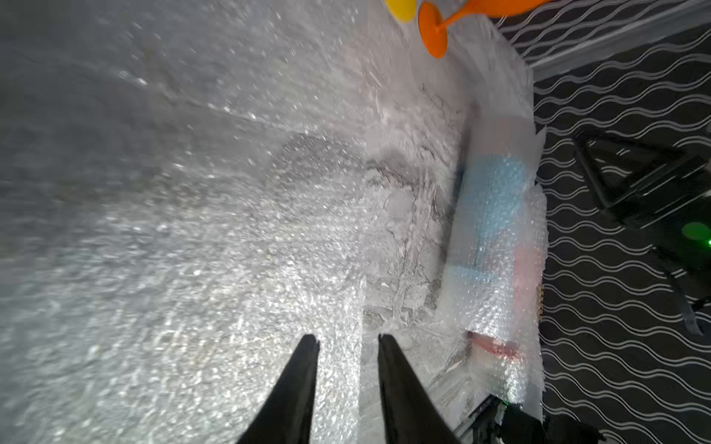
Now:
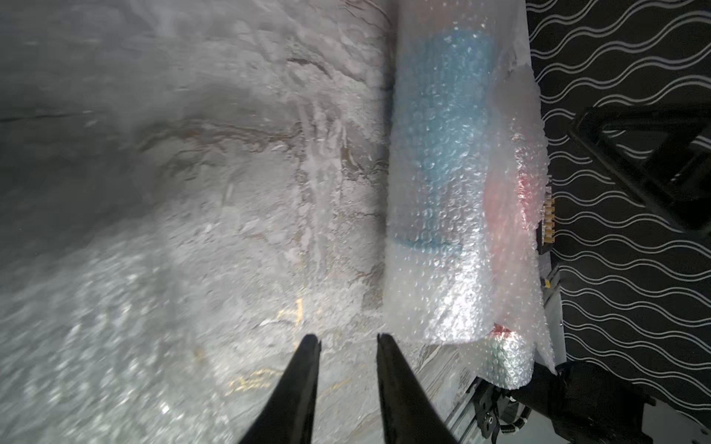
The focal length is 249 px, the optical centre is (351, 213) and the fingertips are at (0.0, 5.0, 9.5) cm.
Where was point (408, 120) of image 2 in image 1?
[475, 195]
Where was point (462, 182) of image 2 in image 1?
[504, 236]
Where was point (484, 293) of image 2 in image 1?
[508, 311]
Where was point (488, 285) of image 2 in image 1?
[511, 305]
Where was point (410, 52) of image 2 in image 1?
[479, 159]
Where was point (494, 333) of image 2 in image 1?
[504, 354]
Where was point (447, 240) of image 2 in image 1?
[492, 267]
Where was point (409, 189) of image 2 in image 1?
[472, 233]
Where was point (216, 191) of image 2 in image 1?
[382, 201]
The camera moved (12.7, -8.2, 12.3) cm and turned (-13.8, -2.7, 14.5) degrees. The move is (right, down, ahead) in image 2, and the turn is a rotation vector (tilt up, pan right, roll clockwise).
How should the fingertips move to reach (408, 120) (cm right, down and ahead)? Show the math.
Match in image 1: (475, 195)
Lens distortion: small
With the camera's turn undone = (475, 195) rotated by (13.8, 2.7, -14.5) degrees = (481, 96)
Shift in x = 481 - 408 = 73 px
Pixels from centre = 481 - 351 = 130 px
Depth = (focal length * move right - pixels from centre * move ahead) / shift = (249 * 12.7 - 130 * 12.3) / 73 = (3162.3 - 1599) / 73 = 1563.3 / 73 = 21.4 cm
Right of the camera ~ 4.9 cm
Down from the camera ~ -7.5 cm
Offset = (right, down, depth) - fingertips = (4.9, -7.5, 21.4) - (0.0, 5.0, 9.5) = (4.9, -12.5, 11.9) cm
Would closing now pinch that exact spot? no
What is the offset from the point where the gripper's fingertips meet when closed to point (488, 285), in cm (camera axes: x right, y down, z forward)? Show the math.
Match in image 1: (511, 305)
Lens distortion: small
With the camera's turn undone = (511, 305) rotated by (13.8, 2.7, -14.5) degrees = (532, 201)
Shift in y = 201 - 285 = -84 px
Pixels from centre = 201 - 213 = -12 px
Depth = (focal length * move down - pixels from centre * move ahead) / shift = (249 * (-8.2) - (-12) * 12.3) / (-84) = (-2041.8 - (-147.6)) / (-84) = -1894.2 / (-84) = 22.6 cm
Right of the camera ~ 12.5 cm
Down from the camera ~ 6.1 cm
Offset = (right, down, depth) - fingertips = (12.5, 6.1, 22.6) - (0.0, 5.0, 9.5) = (12.5, 1.1, 13.1) cm
Would closing now pinch that exact spot? no
